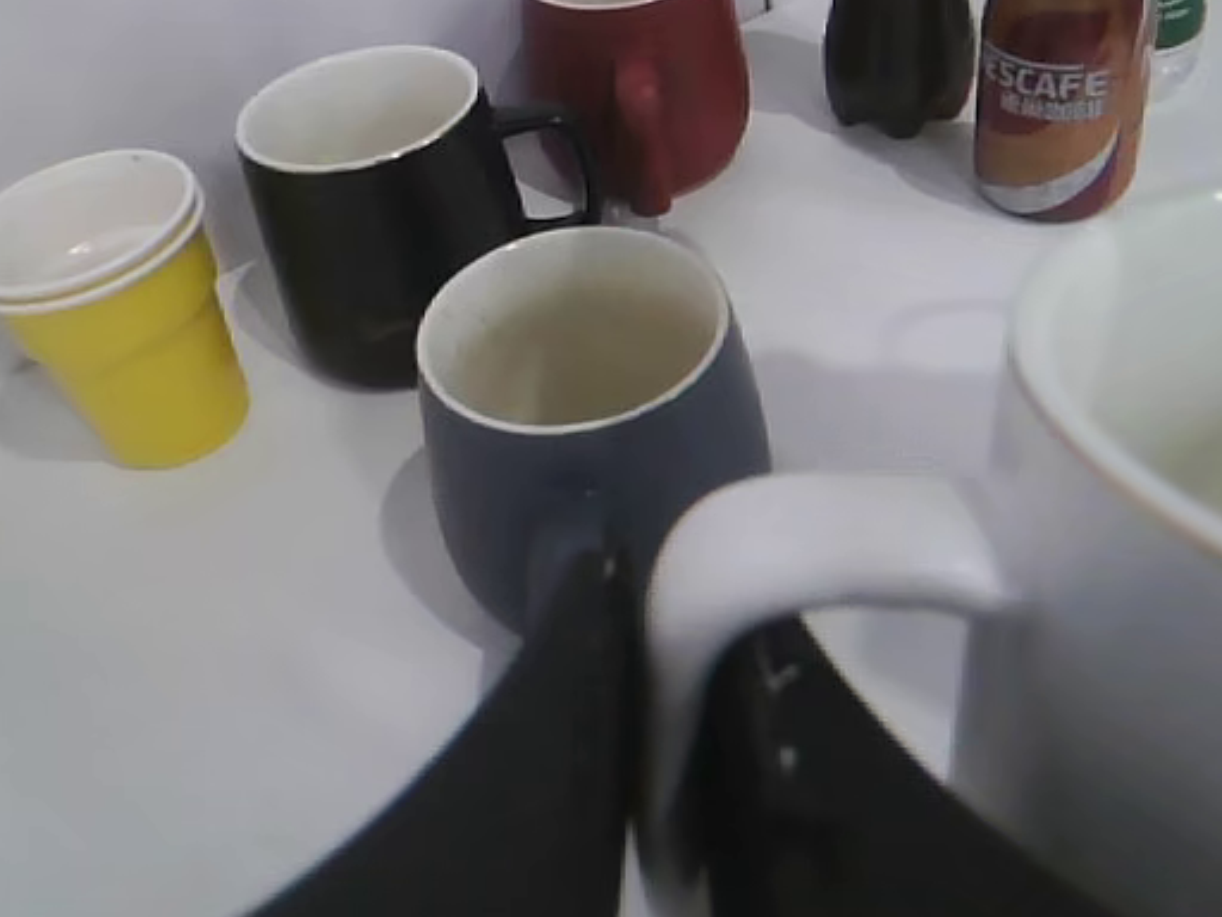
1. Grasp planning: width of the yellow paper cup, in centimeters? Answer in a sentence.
It measures about 6.2cm.
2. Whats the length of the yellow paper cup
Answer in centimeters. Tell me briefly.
Looks like 10.0cm.
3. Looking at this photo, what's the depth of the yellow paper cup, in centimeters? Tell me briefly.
Roughly 33.8cm.
